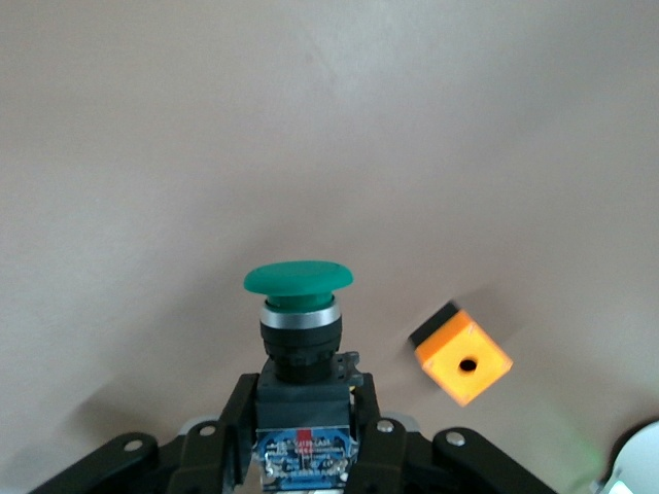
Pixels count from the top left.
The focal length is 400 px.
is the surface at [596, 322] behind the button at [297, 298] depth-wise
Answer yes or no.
Yes.
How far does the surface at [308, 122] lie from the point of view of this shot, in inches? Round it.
Roughly 16 inches.
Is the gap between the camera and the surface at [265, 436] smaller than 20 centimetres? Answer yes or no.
Yes.
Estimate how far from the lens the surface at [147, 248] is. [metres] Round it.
It's 0.44 metres away.
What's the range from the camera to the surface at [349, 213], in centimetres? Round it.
Looks like 44 centimetres.
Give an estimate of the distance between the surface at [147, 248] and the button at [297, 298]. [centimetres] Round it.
About 36 centimetres apart.
